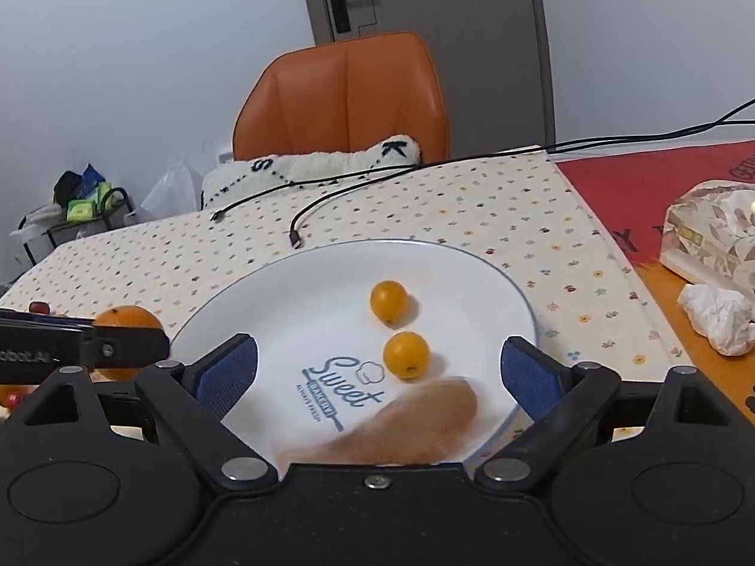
### For the orange at (405, 352) and the white plate, which is farther from the camera?
the white plate

### From this photo, how wide is the orange at (405, 352), in inches?
1.0 inches

### I'd like to know the distance between the orange at (405, 352) and the white plate at (305, 307). (Unit: inches)
3.7 inches

